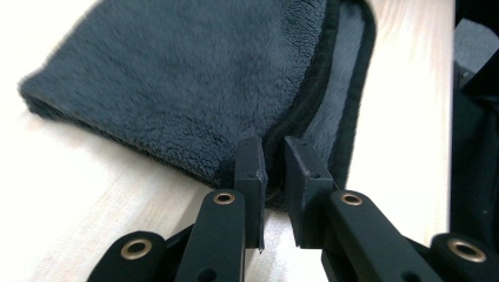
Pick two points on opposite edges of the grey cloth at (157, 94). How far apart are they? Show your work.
True size ≈ 18.3 cm
Opposite edges: (21, 94), (359, 94)
Apparent size = 359 − 21 = 338 px
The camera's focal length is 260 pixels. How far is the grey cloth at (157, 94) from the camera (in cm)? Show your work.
Depth = focal length × true size ÷ apparent size = 260 × 18.3 ÷ 338 = 14.1 cm
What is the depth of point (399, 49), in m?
0.200
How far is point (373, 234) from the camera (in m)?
0.057
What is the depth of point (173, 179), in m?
0.114
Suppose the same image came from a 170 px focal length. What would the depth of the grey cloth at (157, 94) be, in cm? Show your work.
Depth = focal length × true size ÷ apparent size = 170 × 18.3 ÷ 338 = 9.2 cm
